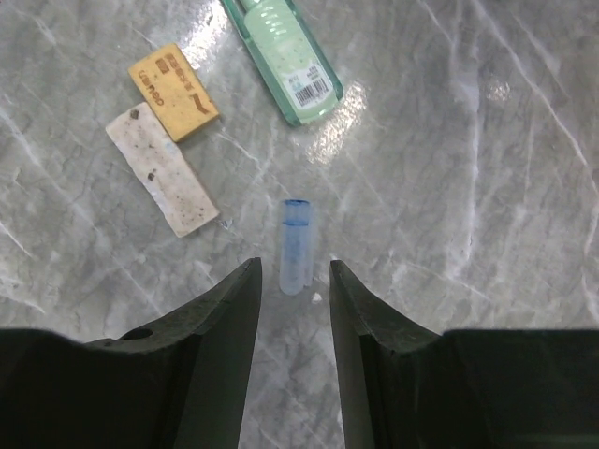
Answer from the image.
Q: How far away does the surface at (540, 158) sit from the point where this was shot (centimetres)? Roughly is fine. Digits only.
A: 18
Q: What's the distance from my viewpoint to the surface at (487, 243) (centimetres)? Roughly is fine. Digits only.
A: 19
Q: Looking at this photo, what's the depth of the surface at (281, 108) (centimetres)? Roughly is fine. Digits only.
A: 15
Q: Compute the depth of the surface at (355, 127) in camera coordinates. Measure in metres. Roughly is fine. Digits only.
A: 0.17
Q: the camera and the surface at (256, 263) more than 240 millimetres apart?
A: no
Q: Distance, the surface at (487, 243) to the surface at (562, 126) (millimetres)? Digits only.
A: 68
